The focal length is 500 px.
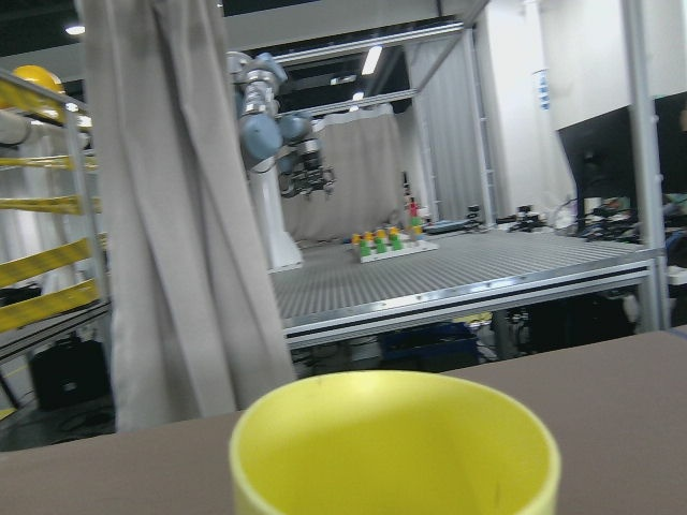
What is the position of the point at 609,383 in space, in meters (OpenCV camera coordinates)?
(0.233, 0.108, 0.438)

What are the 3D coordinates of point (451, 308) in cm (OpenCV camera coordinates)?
(24.3, 10.9, 112.9)

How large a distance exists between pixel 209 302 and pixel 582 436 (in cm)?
79.1

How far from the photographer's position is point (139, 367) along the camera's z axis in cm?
103.6

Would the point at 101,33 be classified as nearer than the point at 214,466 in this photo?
No

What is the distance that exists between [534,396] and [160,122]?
2.839 ft

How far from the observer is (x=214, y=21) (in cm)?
102.8

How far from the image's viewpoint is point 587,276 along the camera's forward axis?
3.744ft

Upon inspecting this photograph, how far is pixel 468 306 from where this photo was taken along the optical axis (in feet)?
3.705

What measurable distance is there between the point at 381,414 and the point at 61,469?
0.443 m

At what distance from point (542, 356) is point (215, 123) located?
30.24 inches

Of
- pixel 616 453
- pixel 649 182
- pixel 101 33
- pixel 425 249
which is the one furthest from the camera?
pixel 425 249

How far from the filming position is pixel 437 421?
0.500 feet

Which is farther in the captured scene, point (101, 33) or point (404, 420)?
point (101, 33)

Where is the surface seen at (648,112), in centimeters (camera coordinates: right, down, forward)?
(66.8, -32.5, 109.0)

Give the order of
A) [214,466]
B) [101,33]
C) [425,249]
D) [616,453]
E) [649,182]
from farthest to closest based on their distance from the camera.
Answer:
1. [425,249]
2. [649,182]
3. [101,33]
4. [214,466]
5. [616,453]

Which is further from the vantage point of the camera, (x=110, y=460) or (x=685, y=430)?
(x=110, y=460)

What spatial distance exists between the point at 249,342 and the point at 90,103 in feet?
1.920

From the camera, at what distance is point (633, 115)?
3.642 feet

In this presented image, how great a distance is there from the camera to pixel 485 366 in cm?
53.0

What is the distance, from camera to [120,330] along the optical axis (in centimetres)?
104.7

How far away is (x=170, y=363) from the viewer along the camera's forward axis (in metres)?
1.052

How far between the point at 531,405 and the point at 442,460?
0.308 metres
